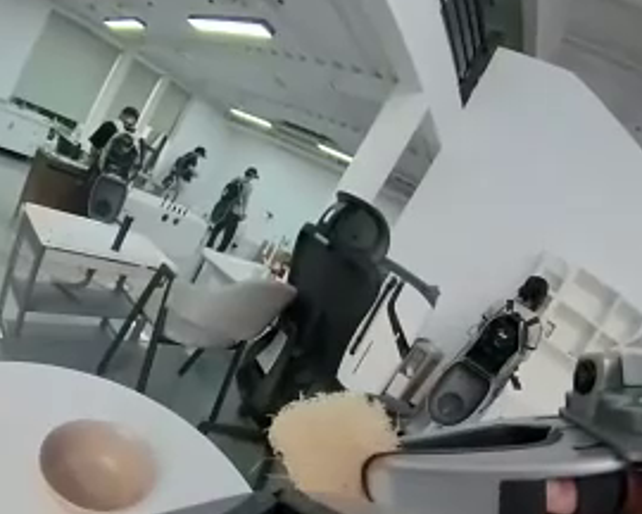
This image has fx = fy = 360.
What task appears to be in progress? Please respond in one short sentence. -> A gripper appears to be handling a pale yellow, sponge-like object near a bowl.
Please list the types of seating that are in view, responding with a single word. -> Chairs
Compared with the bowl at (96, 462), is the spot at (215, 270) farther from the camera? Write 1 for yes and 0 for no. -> 1
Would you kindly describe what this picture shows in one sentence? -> The picture shows a tilted view of a bright white room with tables, chairs and several people wearing equipment on their backs, with a bowl on a white surface and a pale yellow, rough-textured object in the foreground.
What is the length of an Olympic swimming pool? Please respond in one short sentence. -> An Olympic swimming pool is 50 metres long.
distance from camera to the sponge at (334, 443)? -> 0.5 feet.
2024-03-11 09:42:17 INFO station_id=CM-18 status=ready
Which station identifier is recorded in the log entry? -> CM-18
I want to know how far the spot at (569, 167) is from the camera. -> 9.6 feet.
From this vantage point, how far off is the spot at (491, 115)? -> 11.1 feet.
